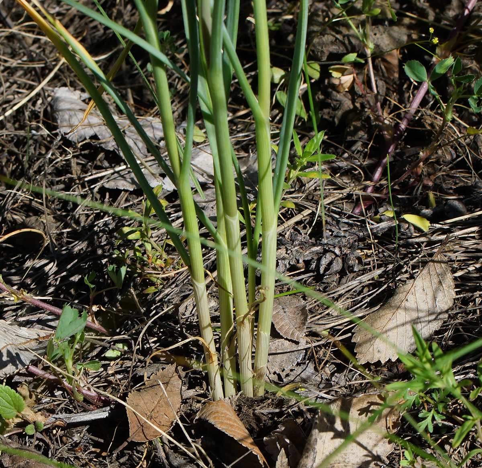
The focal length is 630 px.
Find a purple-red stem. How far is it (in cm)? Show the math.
Location: (69, 387)
Edges: (27, 367), (109, 404)
Apparent span = sqrt((109 - 27)^2 + (404 - 367)^2) = 90 px
Real span ≈ 3.6 cm
Distance from the camera = focal length * real span / apparent span = 630 * 3.6 / 90 = 25.2 cm
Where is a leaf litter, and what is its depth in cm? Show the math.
Location: (407, 314)
Edges: (358, 361), (451, 272)
Apparent span = sqrt((451 - 358)^2 + (361 - 272)^2) = 129 px
Real span ≈ 5.3 cm
Distance from the camera = focal length * real span / apparent span = 630 * 5.3 / 129 = 25.9 cm
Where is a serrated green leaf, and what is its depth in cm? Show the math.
Location: (70, 323)
Edges: (55, 340), (84, 310)
Apparent span = sqrt((84 - 55)^2 + (340 - 310)^2) = 42 px
Real span ≈ 1.5 cm
Distance from the camera = focal length * real span / apparent span = 630 * 1.5 / 42 = 22.5 cm
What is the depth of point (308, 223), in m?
0.297
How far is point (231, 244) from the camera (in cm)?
20.7
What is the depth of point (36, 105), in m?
0.365
